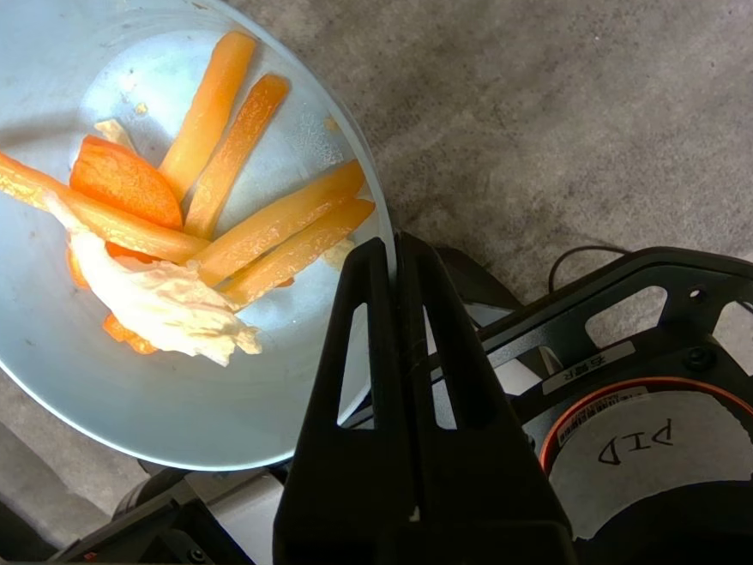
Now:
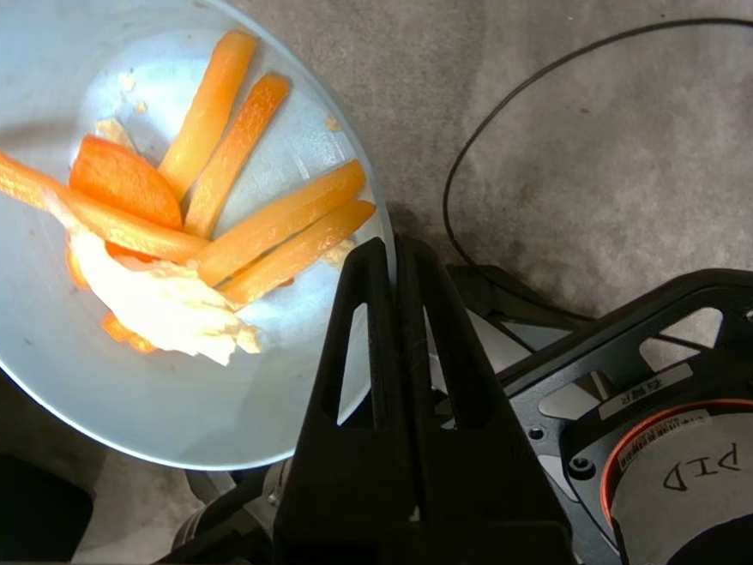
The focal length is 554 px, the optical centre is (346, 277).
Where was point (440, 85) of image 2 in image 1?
[542, 38]
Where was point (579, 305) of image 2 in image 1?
hidden
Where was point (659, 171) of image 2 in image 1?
[718, 184]
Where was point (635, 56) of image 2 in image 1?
[738, 63]
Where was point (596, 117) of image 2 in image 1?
[680, 114]
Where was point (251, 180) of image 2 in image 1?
moved
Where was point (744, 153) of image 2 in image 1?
out of view
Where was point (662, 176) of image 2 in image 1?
[718, 189]
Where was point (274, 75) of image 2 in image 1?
moved
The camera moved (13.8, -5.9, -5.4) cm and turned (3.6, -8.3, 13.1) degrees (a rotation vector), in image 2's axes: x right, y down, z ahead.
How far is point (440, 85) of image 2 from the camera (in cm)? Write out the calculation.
In image 1: (542, 38)
Lens distortion: small
With the camera's turn undone = (542, 38) rotated by (-3.6, 8.3, -13.1) degrees = (571, 18)
Shift in x = 571 − 440 = 131 px
Pixels from centre = 571 − 346 = 225 px
Depth = (focal length × move right − pixels from centre × move ahead) / shift = (554 × 13.8 − 225 × (-5.4)) / 131 = (7645.2 − (-1215)) / 131 = 8860.2 / 131 = 67.6 cm
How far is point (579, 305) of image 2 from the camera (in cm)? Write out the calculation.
In image 1: hidden, so can't triangulate
Depth ≈ 76.9 cm
